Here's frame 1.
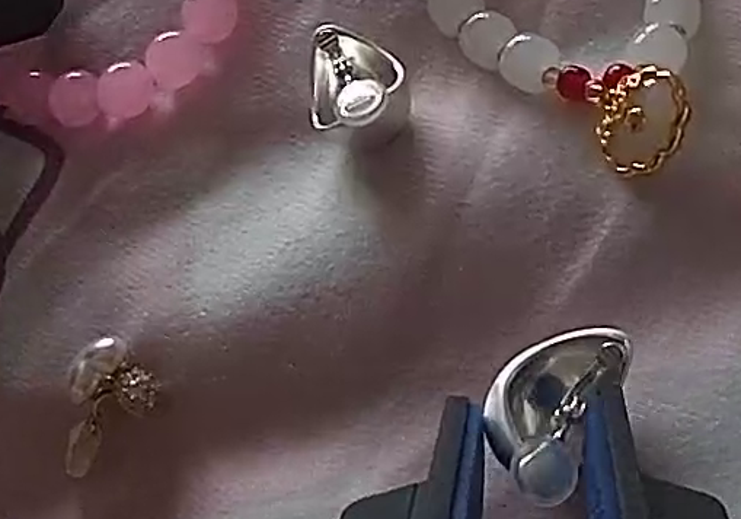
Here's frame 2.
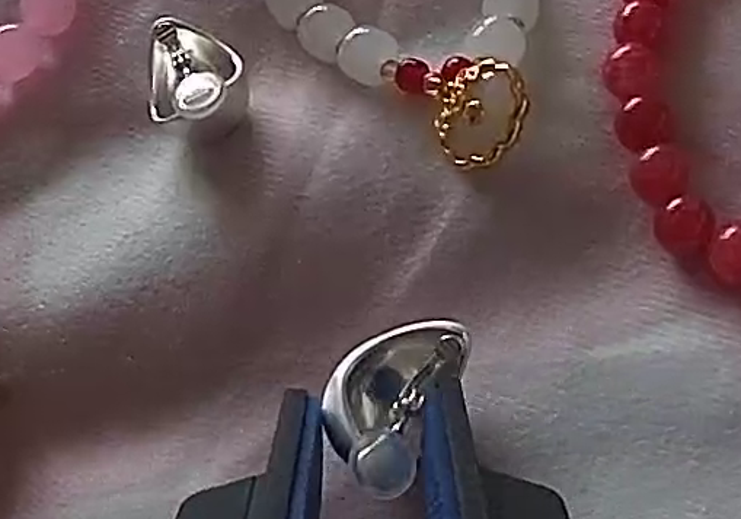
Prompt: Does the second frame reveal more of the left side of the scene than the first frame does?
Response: no

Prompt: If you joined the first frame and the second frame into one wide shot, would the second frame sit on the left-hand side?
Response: no

